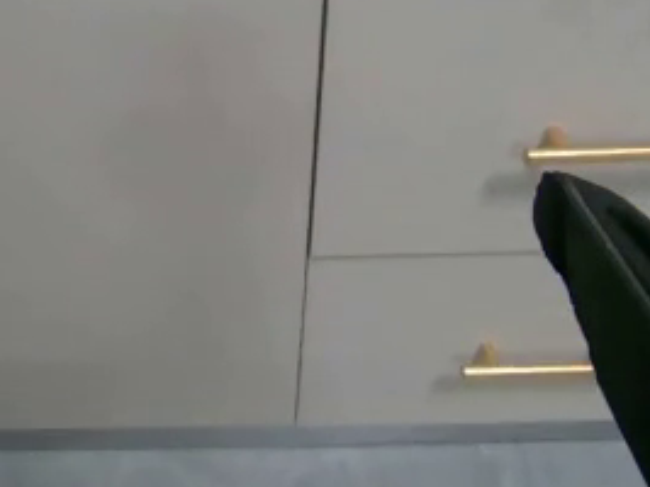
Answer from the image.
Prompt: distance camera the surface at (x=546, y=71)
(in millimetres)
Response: 500 millimetres

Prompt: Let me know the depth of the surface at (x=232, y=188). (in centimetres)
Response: 52.6 centimetres

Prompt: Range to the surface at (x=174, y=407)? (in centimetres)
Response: 67.9 centimetres

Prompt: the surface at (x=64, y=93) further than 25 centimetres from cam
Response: Yep

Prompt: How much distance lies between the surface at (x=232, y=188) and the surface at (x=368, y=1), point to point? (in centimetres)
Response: 15.0 centimetres

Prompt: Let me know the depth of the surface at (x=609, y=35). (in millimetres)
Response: 490 millimetres

